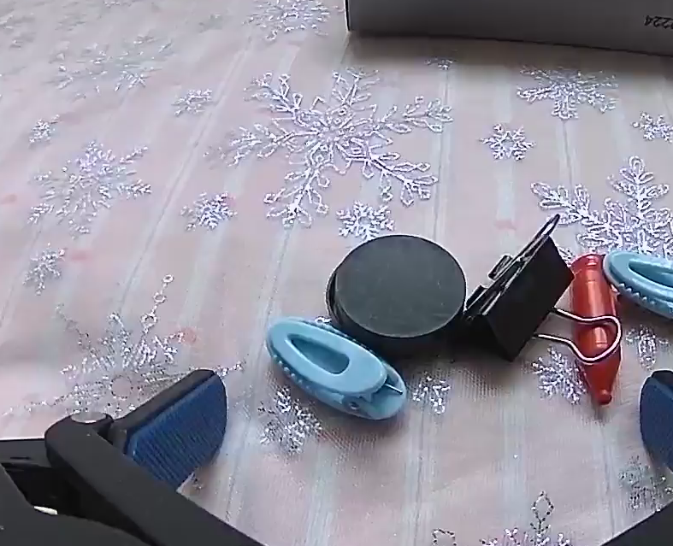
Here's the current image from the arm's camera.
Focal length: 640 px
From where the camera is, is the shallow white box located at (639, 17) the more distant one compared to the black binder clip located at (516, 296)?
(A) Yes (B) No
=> (A)
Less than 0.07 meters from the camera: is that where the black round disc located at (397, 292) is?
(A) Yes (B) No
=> (B)
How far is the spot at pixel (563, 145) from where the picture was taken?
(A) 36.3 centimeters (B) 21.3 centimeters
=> (B)
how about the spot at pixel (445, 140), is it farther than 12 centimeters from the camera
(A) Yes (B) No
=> (A)
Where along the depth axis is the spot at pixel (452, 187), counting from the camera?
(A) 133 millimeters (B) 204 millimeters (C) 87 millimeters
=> (B)
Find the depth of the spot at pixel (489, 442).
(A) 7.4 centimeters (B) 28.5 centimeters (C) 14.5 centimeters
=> (C)
